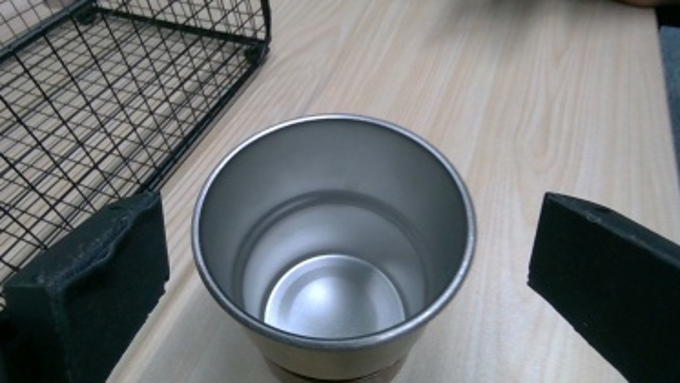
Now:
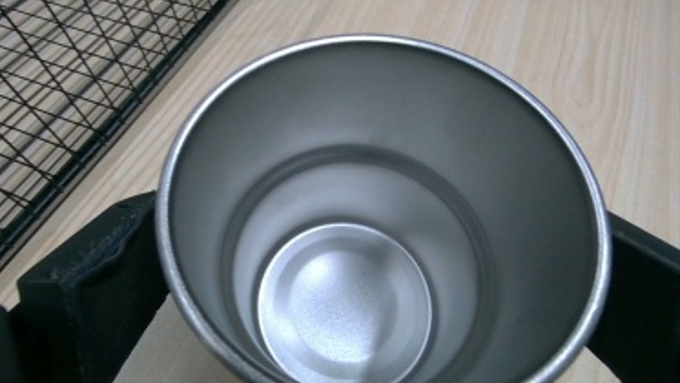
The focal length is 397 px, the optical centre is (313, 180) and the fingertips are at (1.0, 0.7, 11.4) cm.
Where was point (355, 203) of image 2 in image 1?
[339, 237]
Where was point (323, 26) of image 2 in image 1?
[322, 97]
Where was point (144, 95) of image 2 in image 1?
[179, 157]
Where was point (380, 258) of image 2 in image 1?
[360, 280]
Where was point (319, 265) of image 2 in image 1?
[314, 288]
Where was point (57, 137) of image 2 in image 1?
[113, 190]
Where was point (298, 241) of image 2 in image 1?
[297, 270]
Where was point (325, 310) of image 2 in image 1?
[319, 324]
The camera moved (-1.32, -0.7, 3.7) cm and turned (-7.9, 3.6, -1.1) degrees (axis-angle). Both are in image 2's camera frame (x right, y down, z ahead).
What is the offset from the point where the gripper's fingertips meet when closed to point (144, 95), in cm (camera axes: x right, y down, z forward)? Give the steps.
Match in image 1: (179, 157)
Lens distortion: small
Corrected for the turn = (179, 157) rotated by (7.9, -3.6, 1.1) degrees = (149, 97)
Shift in x = 149 - 144 = 5 px, too small to triangulate
Depth by eye ≈ 18.7 cm
Right of the camera = (x - centre x) × depth / focal length = (144 - 313) × 18.7 / 397 = -8.0 cm
Down from the camera = (y - centre y) × depth / focal length = (95 - 180) × 18.7 / 397 = -4.0 cm
Offset = (right, down, depth) - fingertips = (-8.0, -4.0, 18.7) - (1.0, 0.7, 11.4) = (-9.0, -4.7, 7.3) cm
Between the fingers? no
